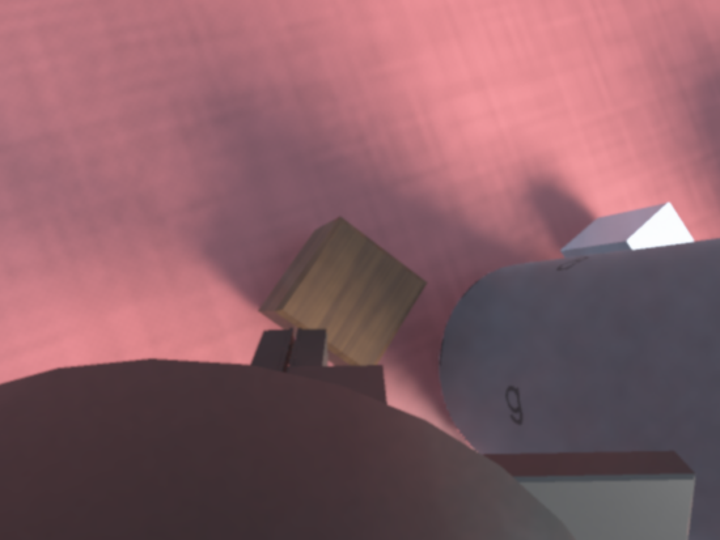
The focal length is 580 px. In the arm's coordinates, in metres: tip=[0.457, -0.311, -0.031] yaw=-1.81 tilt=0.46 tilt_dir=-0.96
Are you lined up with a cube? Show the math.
Cube: at (344, 293)
Where the gripper would land: (267, 337)
Error right in the picture ≈ 0.015 m
Error up in the picture ≈ 0.012 m
Picture right, in the arm's axes = (cos(yaw), sin(yaw)) = (cos(-1.81), sin(-1.81)) = (-0.237, -0.972)
Picture up, in the arm's axes = (-sin(yaw), cos(yaw)) = (0.972, -0.237)
Move = error right × picture right + error up × picture up = 0.015 × (-0.237, -0.972) + 0.012 × (0.972, -0.237) = (0.008, -0.017) m
New position = tip + move = (0.457, -0.311) + (0.008, -0.017) = (0.465, -0.328) m
Distance to move = √(0.008² + (-0.017)²) = 0.019 m
Lined up (within 0.02 m)? 0.019 < 0.02, so yes
